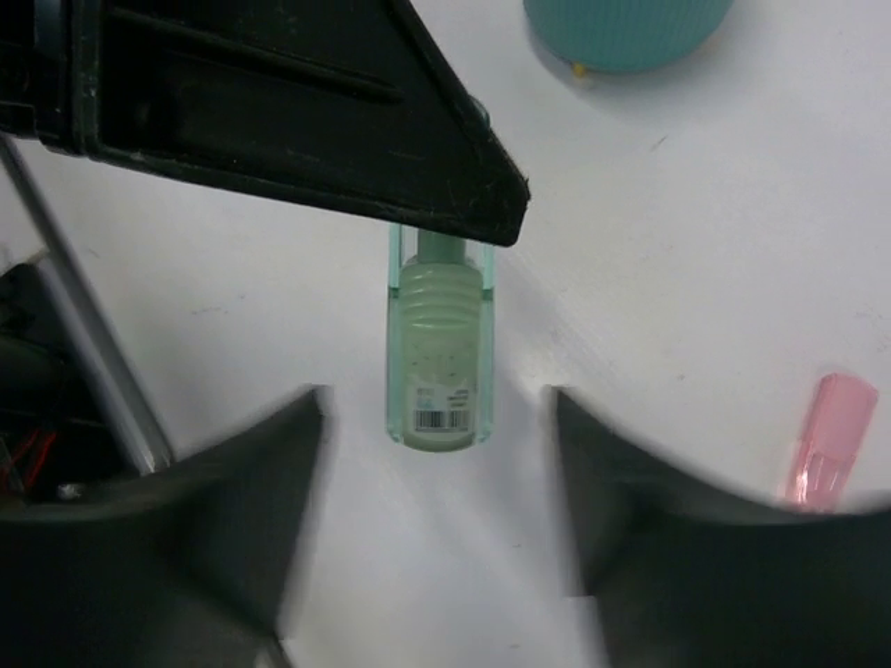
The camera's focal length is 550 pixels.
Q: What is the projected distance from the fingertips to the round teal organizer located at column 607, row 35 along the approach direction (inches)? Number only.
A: 10.9
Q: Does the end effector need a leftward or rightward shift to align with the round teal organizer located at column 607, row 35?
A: right
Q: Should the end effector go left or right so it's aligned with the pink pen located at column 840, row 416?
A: right
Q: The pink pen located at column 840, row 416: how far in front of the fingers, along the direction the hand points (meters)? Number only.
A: 0.074
